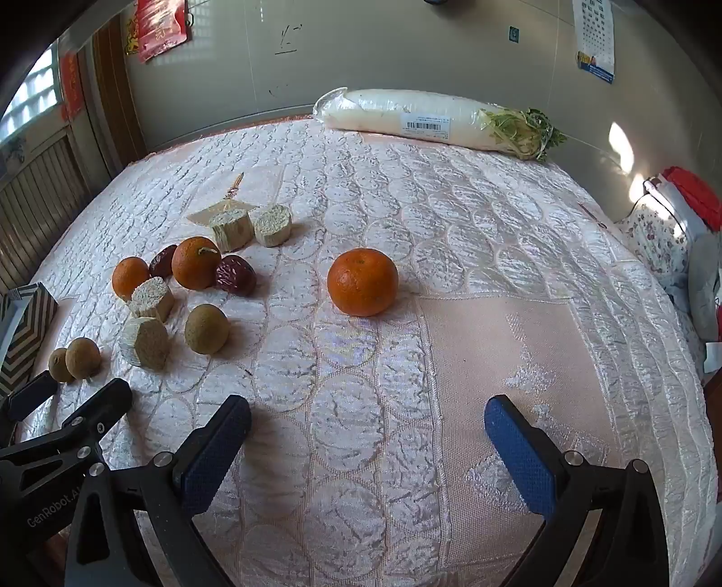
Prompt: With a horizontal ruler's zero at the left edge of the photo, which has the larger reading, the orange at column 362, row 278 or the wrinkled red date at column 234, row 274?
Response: The orange.

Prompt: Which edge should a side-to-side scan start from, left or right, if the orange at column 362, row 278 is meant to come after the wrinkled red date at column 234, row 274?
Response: Left.

